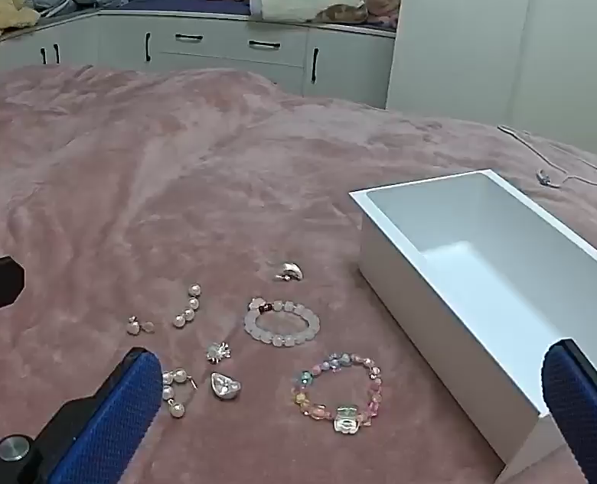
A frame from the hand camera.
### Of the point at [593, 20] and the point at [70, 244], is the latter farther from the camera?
No.

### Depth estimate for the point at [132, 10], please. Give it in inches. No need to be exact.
Roughly 74 in.

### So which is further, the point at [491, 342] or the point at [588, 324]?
The point at [588, 324].

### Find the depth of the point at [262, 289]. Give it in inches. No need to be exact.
Roughly 19 in.

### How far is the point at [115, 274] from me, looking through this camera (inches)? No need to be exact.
Roughly 17 in.

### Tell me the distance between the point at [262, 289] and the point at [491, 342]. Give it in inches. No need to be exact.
Roughly 10 in.

